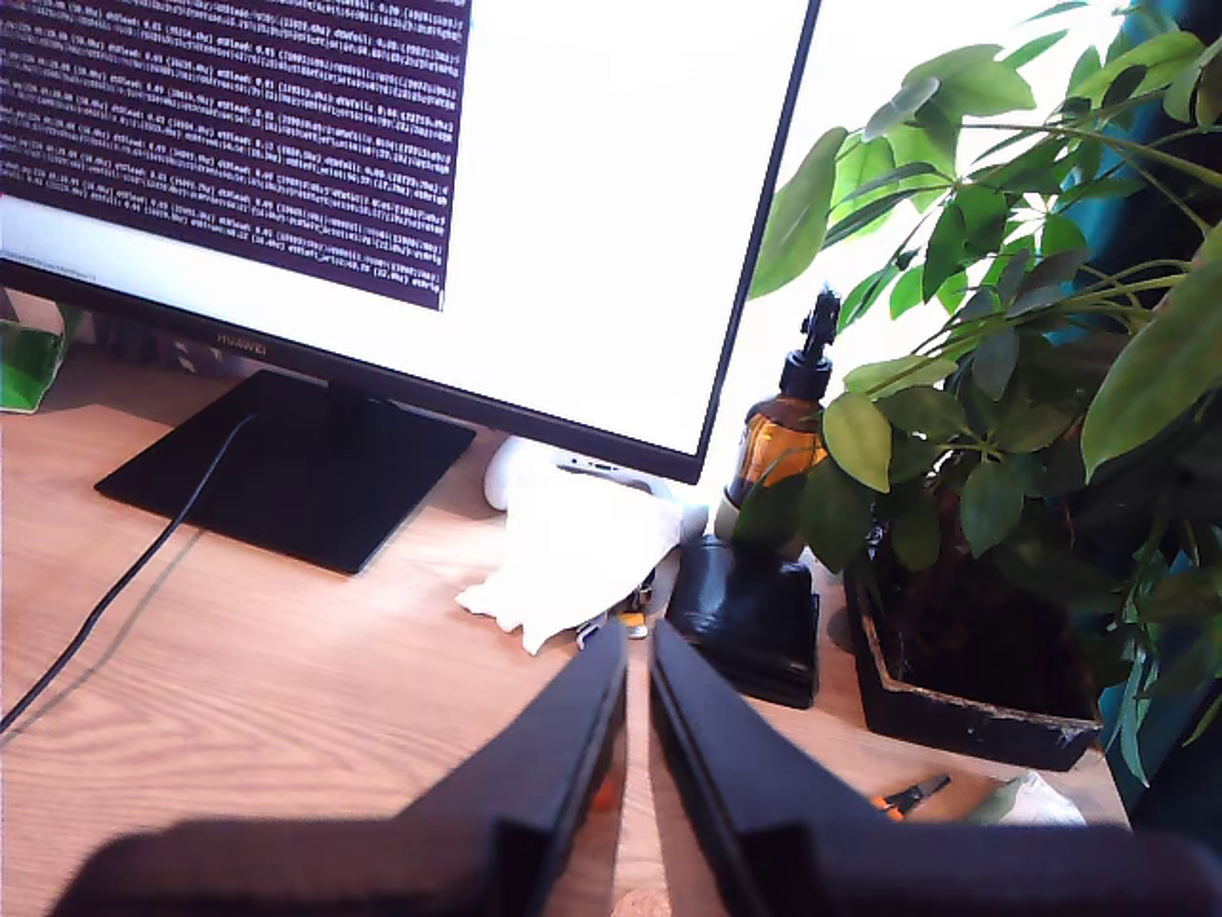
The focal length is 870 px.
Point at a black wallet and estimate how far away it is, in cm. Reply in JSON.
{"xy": [745, 606], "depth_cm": 52.5}
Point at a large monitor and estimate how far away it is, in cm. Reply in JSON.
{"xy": [482, 211], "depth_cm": 43.9}
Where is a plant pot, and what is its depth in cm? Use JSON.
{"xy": [919, 715], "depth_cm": 47.5}
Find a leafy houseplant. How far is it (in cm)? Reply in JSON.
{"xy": [1033, 457], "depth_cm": 39.1}
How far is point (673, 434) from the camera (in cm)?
46.3
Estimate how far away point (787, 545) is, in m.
0.57
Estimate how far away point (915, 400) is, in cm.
41.4
